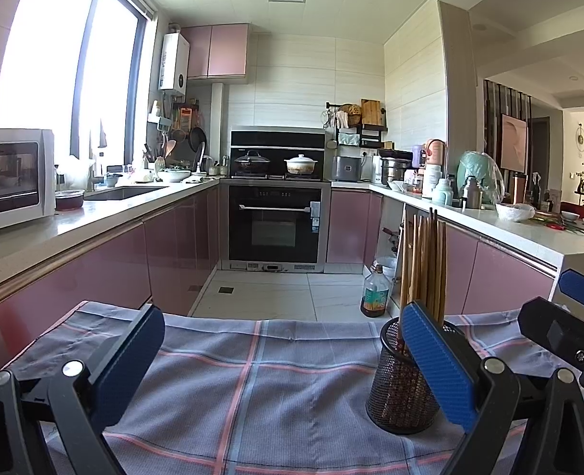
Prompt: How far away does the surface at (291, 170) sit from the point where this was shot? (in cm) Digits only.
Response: 249.8

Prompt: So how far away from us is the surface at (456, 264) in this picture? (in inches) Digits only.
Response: 44.0

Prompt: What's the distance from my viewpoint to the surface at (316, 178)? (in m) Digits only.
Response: 2.633

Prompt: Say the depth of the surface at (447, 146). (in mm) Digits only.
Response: 1649

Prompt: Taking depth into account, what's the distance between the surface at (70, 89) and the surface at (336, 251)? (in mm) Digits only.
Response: 2311

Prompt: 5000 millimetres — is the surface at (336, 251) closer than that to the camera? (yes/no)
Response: Yes

